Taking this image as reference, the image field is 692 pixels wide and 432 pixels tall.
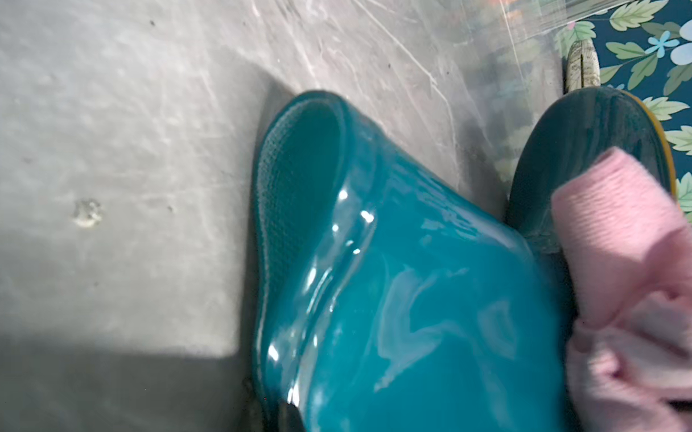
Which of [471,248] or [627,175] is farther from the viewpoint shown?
[627,175]

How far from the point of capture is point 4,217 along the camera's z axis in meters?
0.058

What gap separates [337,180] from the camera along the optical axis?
3.75 inches

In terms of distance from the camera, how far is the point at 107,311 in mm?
70

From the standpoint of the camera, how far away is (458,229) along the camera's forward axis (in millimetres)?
152

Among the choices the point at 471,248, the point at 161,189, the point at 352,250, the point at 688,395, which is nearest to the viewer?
the point at 161,189

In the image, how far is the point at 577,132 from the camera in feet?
0.875

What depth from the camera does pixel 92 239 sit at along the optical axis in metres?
0.069

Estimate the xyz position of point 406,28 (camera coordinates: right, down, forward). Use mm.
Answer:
(28, -87, 195)

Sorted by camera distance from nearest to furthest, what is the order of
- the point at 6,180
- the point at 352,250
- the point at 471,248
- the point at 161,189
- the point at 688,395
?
the point at 6,180
the point at 161,189
the point at 352,250
the point at 471,248
the point at 688,395

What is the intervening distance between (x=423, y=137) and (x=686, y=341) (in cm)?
12.7

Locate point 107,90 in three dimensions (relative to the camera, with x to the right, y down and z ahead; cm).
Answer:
(-5.1, -2.5, 7.4)

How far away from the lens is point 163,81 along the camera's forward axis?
8.4cm

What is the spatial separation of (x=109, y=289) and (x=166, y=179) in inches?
1.01

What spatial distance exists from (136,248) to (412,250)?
3.35 inches

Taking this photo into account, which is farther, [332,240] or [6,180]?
[332,240]

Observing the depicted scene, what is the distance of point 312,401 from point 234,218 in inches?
1.90

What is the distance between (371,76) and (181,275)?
0.374 feet

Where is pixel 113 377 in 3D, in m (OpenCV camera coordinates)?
(-0.047, 0.031, 0.071)

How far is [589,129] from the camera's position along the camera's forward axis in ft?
0.863

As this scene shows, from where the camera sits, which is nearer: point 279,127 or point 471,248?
point 279,127

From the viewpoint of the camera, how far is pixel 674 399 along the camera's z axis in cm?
18.6
